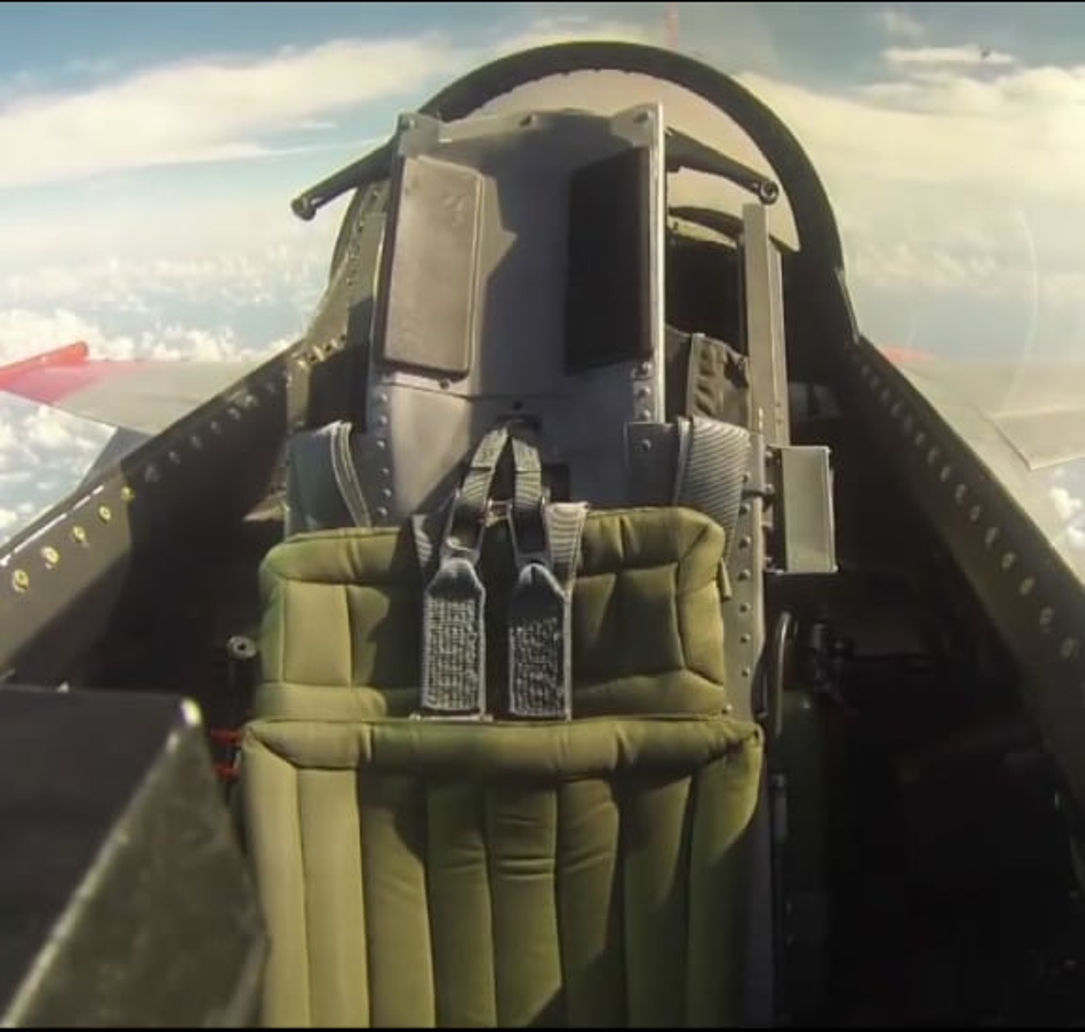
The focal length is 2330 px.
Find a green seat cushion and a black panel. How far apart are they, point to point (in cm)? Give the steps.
Green seat cushion: pixel (502, 870), depth ≈ 201.6 cm
Black panel: pixel (609, 262), depth ≈ 239.2 cm
Difference in the image plane ≈ 57.8 cm
Depth difference = 239.2 - 201.6 = 37.6 cm
Straight-line distance = √(difference in the image plane² + depth difference²) = √(57.8² + 37.6²) = 69.0 cm
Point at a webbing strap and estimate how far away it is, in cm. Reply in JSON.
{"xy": [460, 580], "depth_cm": 213.0}
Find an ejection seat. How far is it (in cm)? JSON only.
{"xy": [505, 626], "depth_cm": 213.8}
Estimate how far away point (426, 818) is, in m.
2.025
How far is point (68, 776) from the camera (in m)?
1.542
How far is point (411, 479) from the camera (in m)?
2.359
